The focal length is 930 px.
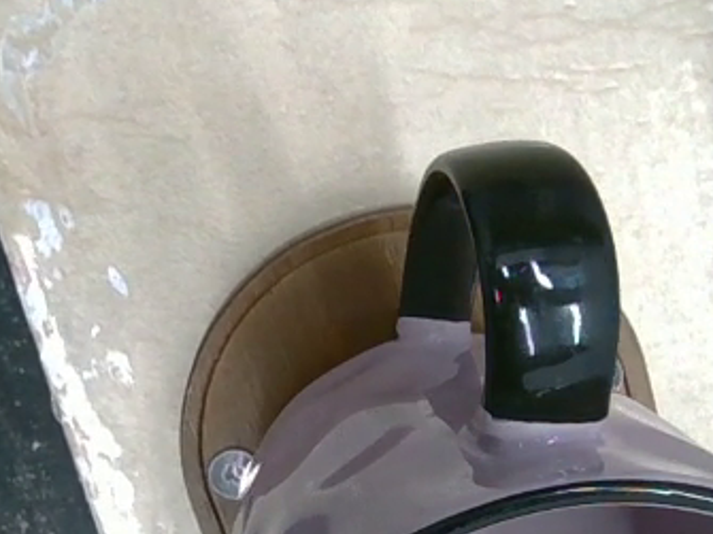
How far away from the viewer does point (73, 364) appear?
8.52 inches

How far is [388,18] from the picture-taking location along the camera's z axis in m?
0.21

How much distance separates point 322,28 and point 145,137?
1.80 inches

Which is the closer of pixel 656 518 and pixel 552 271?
pixel 552 271

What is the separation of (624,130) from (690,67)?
0.02 meters

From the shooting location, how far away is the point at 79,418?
218 millimetres

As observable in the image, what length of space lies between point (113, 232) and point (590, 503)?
0.14 m

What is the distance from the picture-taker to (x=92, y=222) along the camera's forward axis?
0.693ft

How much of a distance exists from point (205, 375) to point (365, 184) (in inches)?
2.28

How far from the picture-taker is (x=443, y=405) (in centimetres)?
13.5

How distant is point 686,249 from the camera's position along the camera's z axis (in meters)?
0.22

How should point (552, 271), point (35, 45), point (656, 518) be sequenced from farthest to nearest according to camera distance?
point (35, 45), point (656, 518), point (552, 271)

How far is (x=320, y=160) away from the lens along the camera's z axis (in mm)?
213

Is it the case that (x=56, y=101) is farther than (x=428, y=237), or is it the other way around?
(x=56, y=101)

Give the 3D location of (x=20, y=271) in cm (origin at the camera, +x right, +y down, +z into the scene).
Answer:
(-7.9, 0.1, 21.1)

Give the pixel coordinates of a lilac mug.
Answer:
(494, 530)

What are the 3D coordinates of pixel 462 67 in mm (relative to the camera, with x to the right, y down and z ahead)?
(23, -43, 213)

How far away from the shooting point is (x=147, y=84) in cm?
20.7
